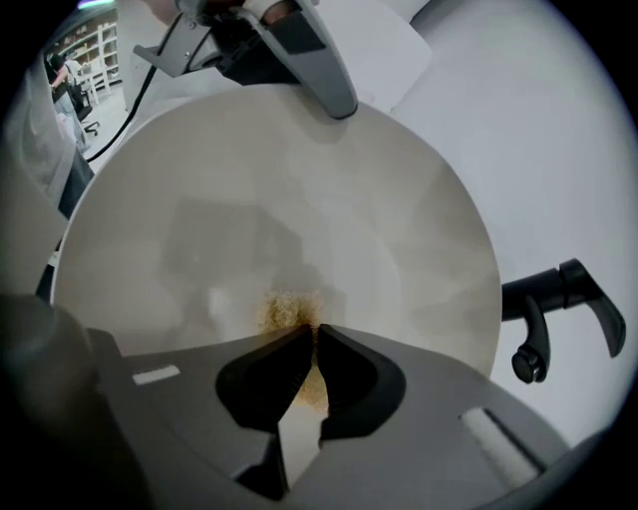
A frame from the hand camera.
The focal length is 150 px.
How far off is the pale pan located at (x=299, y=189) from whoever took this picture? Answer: 0.112 metres
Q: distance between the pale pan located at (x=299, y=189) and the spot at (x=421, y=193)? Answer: 0.113 metres
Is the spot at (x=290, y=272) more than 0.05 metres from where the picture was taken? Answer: yep
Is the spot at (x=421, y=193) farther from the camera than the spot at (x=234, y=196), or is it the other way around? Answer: the spot at (x=421, y=193)
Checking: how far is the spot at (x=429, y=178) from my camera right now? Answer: 0.111 metres
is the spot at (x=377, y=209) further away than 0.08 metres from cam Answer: yep
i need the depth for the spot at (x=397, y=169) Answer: 0.118 metres
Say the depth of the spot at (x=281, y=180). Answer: 0.107 metres
